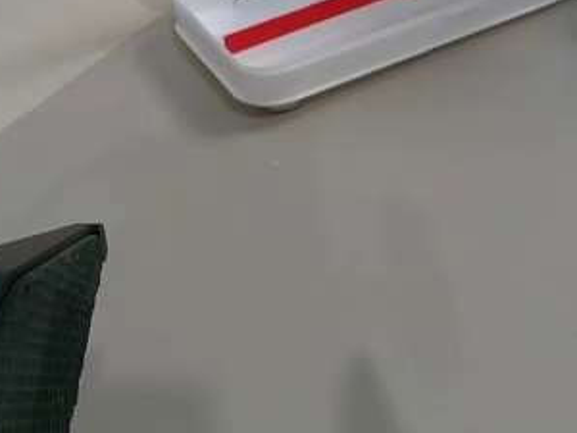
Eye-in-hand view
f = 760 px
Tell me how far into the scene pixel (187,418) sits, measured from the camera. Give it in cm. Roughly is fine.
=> 20
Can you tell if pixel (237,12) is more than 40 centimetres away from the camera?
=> no
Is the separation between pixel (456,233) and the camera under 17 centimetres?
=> no
